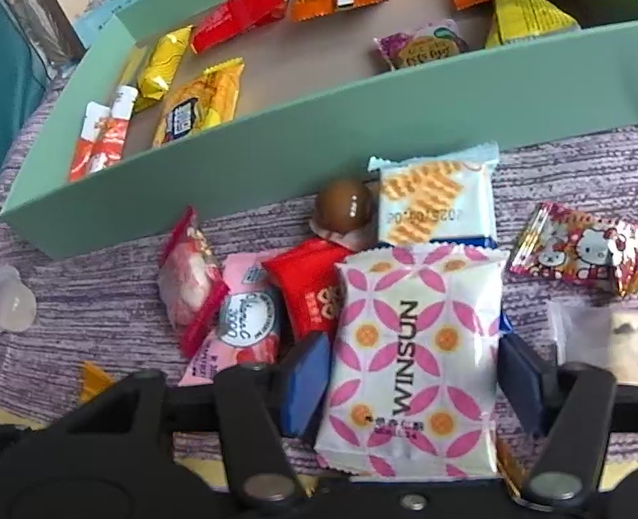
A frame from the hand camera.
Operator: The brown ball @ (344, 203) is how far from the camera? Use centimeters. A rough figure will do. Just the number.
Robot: 20
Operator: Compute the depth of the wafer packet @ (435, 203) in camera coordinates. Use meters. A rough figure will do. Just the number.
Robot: 0.19
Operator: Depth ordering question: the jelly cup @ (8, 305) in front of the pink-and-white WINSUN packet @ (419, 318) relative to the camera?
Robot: No
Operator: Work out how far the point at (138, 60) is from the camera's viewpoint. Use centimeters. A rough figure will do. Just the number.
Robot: 38
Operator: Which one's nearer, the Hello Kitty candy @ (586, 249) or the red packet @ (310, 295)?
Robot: Hello Kitty candy
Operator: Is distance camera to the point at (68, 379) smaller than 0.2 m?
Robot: No
